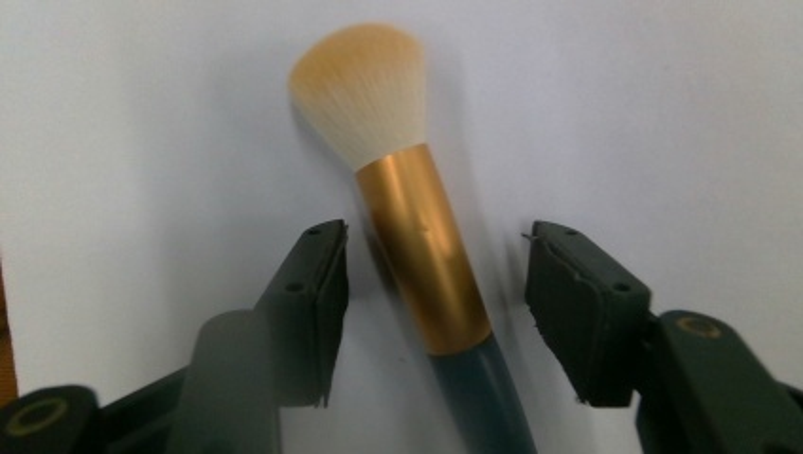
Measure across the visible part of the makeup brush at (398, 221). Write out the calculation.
Physical span ≈ 9.2 cm
Edge pixels: (344, 28), (453, 416)
Span in the image = √((453 - 344)² + (416 - 28)²) = 403 px
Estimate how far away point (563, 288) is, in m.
0.076
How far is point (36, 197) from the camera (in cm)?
11.1
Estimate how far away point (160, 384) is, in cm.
6.0
